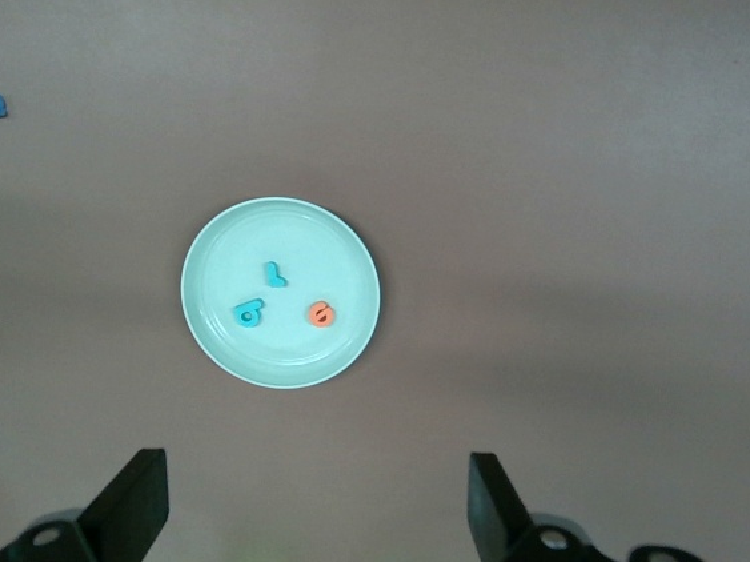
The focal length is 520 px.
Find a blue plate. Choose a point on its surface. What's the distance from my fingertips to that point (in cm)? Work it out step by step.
Where the fingertips would meet: at (322, 464), depth ~ 16.4 cm
Blue plate: at (271, 261), depth ~ 52.1 cm
Forward = object depth - fingertip depth = 52.1 - 16.4 = 35.7 cm
Right of the fingertips ~ -7.5 cm
Down from the fingertips ~ -7.5 cm
Total distance = sqrt(forward**2 + right**2 + down**2) = sqrt(35.7**2 + (-7.5)**2 + (-7.5)**2) = 37.2 cm
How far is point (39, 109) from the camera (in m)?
0.50
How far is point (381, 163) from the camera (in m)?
0.50
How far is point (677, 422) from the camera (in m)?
0.55
